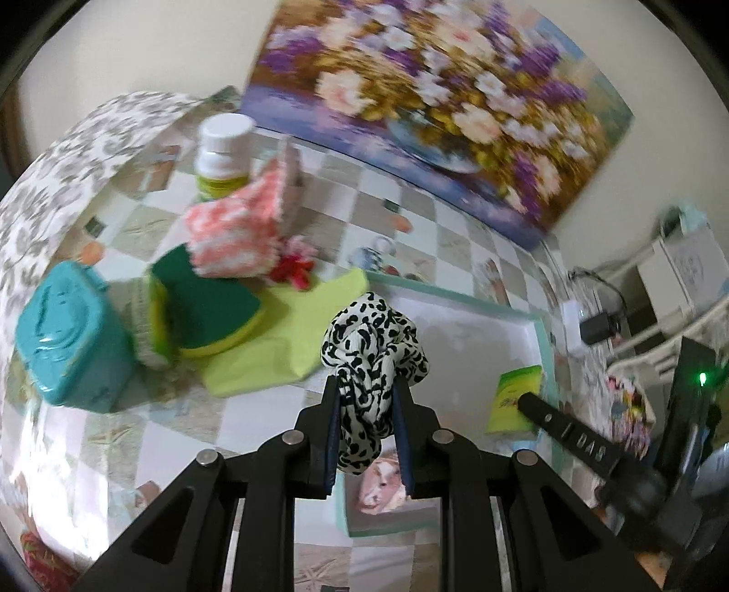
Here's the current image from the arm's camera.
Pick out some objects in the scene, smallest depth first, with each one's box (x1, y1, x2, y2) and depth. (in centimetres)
1. green sponge: [152, 245, 262, 357], 18.8 cm
2. pink checkered cloth: [184, 138, 300, 278], 18.8 cm
3. green packet: [486, 365, 542, 434], 19.3 cm
4. white pill bottle: [195, 113, 256, 201], 20.2 cm
5. yellow-green cloth: [195, 269, 368, 397], 22.9 cm
6. white tray: [335, 273, 558, 537], 30.8 cm

